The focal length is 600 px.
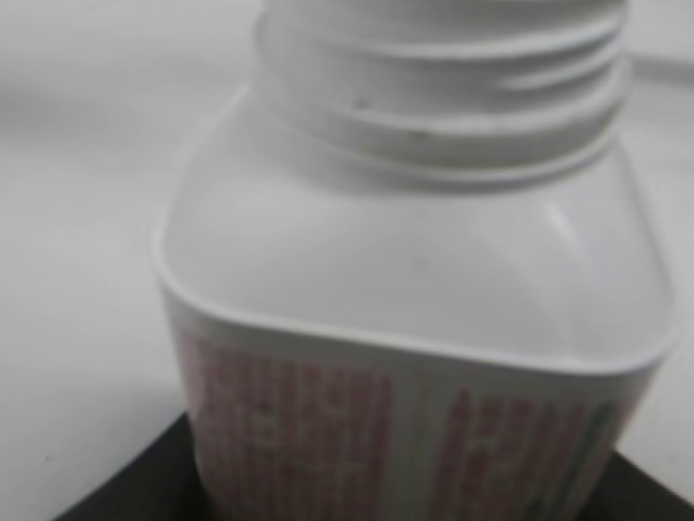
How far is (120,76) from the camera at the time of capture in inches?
10.37

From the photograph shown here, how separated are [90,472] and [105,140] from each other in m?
0.134

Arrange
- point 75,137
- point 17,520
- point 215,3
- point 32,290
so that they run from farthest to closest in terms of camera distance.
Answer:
1. point 215,3
2. point 75,137
3. point 32,290
4. point 17,520

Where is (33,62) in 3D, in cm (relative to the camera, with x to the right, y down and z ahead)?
(-13.7, -8.7, 26.8)

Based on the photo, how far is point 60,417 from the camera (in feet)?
0.454

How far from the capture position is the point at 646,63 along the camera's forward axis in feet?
1.015

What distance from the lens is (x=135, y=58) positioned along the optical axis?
27.8 cm

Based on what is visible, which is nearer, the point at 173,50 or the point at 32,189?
the point at 32,189

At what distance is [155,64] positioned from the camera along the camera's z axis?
0.275 m

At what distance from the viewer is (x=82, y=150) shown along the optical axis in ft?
0.717

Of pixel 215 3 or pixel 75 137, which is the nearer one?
pixel 75 137

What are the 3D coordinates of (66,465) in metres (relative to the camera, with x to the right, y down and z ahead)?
(-0.058, 0.043, 0.130)

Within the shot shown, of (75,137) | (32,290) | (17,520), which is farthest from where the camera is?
(75,137)

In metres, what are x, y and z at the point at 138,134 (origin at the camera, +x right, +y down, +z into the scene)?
(-0.079, -0.048, 0.229)

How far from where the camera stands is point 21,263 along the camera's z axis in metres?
0.174

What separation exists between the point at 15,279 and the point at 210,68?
145mm

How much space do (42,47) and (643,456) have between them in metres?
0.288

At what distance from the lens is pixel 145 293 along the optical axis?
168 millimetres

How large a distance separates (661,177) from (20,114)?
24.5cm

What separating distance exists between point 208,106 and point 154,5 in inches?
4.62

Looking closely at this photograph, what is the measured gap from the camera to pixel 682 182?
0.744ft

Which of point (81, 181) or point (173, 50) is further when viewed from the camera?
point (173, 50)

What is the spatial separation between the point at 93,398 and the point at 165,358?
18 mm
